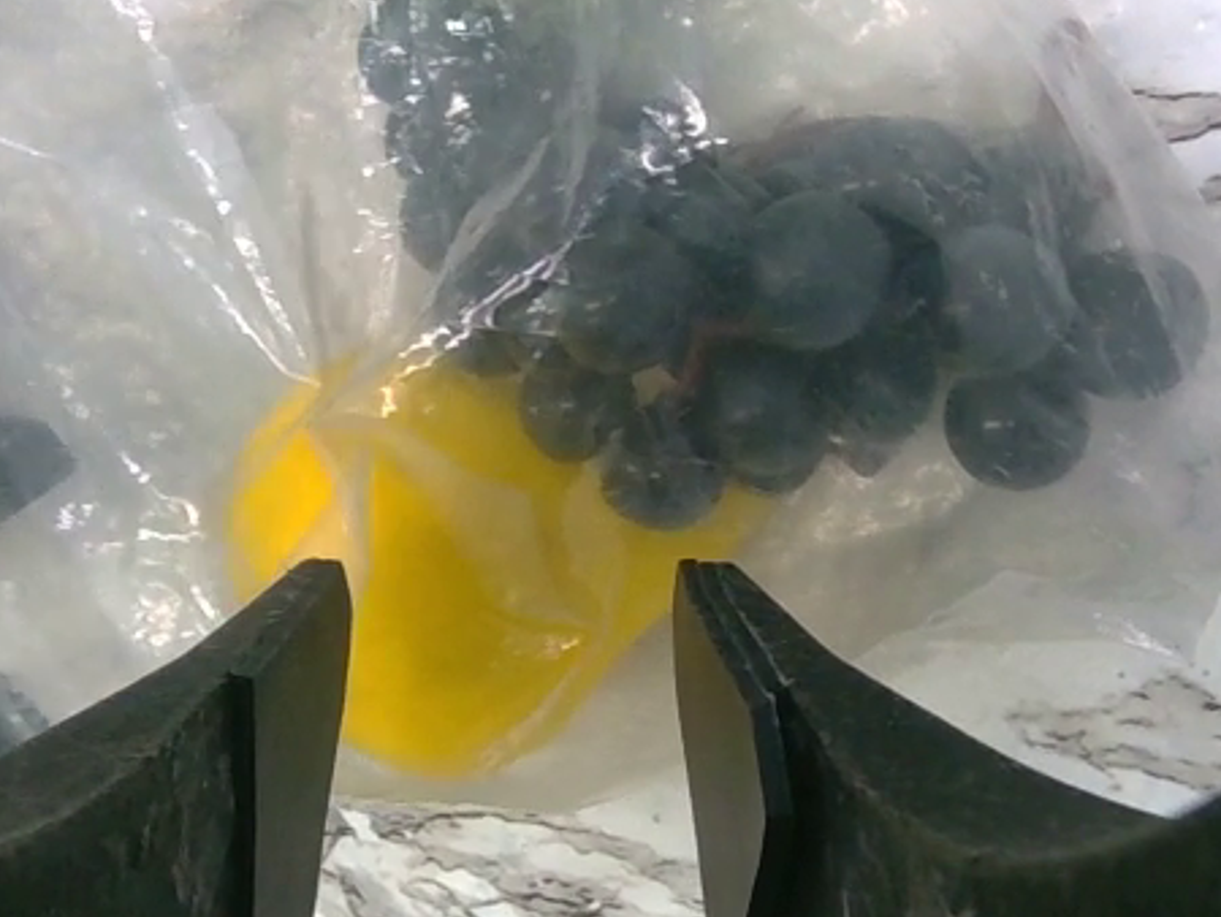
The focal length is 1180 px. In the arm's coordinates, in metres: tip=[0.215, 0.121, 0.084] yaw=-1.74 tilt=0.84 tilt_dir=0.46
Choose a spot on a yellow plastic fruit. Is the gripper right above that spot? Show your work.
Yellow plastic fruit: pixel (506, 576)
Where the gripper would land: (575, 550)
Error right in the picture ≈ -0.008 m
Error up in the picture ≈ -0.003 m
Picture right, in the arm's axes = (cos(yaw), sin(yaw)) = (cos(-1.74), sin(-1.74)) = (-0.168, -0.986)
Picture up, in the arm's axes = (-sin(yaw), cos(yaw)) = (0.986, -0.168)
Move = error right · picture right + error up · picture up = -0.008 · (-0.168, -0.986) + (-0.003) · (0.986, -0.168) = (-0.002, 0.008) m
New position = tip + move = (0.215, 0.121) + (-0.002, 0.008) = (0.213, 0.129) m
Distance to move = √((-0.002)² + 0.008²) = 0.008 m
Lined up (within 0.02 m)? 0.008 < 0.02, so yes
